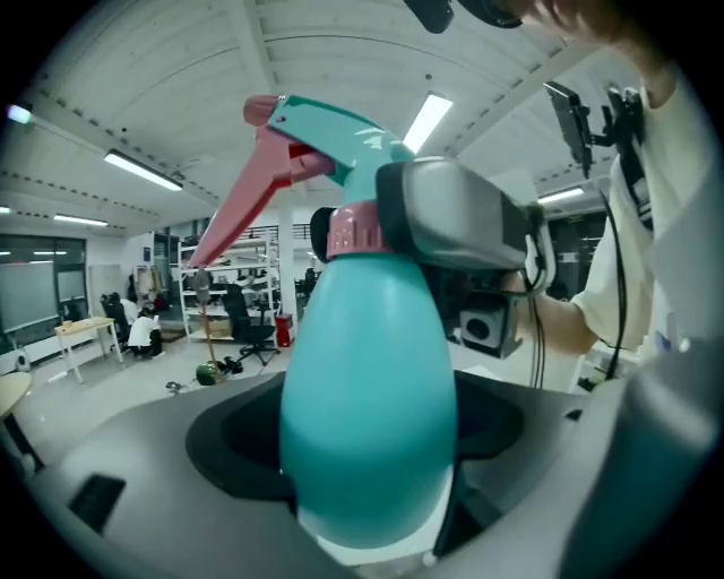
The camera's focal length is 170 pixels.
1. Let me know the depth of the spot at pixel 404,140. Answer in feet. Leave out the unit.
4.3
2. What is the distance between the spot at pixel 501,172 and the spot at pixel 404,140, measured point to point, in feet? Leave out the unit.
7.5
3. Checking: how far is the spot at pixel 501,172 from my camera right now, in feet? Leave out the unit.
6.9
